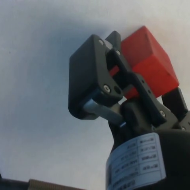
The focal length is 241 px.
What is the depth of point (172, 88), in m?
0.227
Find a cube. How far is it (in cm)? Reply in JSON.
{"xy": [151, 64], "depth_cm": 20.6}
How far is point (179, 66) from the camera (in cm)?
27.4
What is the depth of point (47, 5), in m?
0.226
